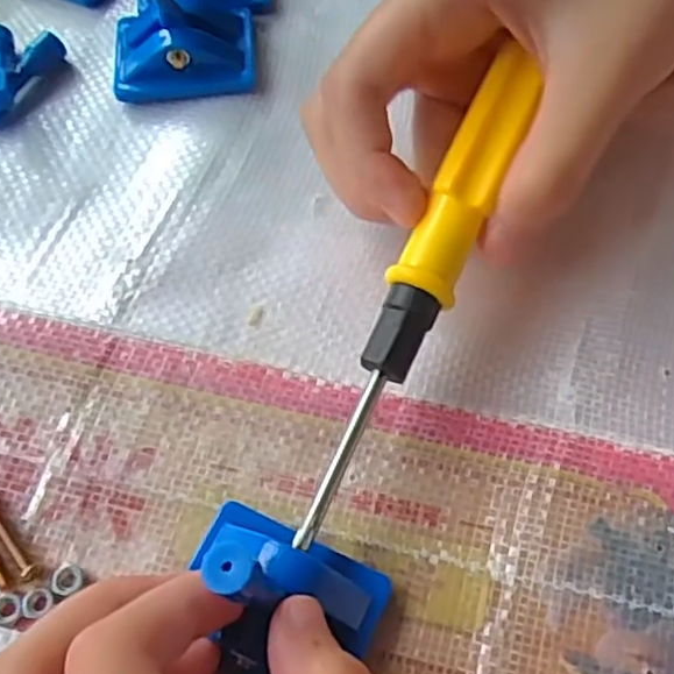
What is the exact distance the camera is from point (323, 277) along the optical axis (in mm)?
216

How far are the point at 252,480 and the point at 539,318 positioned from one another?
0.09 m

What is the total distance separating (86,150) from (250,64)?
58 mm

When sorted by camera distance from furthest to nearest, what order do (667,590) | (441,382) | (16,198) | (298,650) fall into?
1. (16,198)
2. (441,382)
3. (667,590)
4. (298,650)

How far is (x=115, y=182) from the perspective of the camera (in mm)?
232

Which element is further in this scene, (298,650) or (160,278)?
(160,278)

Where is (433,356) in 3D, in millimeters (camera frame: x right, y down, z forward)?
(26, 5, 204)

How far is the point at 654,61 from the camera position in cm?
18.3

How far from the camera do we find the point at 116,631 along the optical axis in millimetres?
135

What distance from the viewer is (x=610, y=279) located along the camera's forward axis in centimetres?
21.3

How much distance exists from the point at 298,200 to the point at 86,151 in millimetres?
68

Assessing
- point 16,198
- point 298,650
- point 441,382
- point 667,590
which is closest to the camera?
point 298,650

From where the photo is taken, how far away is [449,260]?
0.18m

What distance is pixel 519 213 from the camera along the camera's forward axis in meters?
0.19

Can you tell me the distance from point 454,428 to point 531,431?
0.063 ft

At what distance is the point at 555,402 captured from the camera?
19.6 cm

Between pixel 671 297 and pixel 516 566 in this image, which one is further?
pixel 671 297

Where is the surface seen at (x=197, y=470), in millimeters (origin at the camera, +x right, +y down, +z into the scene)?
(-35, 33, 194)

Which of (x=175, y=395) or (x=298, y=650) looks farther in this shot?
(x=175, y=395)

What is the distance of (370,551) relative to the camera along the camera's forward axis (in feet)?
0.60

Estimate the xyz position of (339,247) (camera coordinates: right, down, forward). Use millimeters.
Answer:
(1, -26, 221)

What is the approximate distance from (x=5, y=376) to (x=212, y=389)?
0.05m

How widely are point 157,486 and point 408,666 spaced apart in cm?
7.3
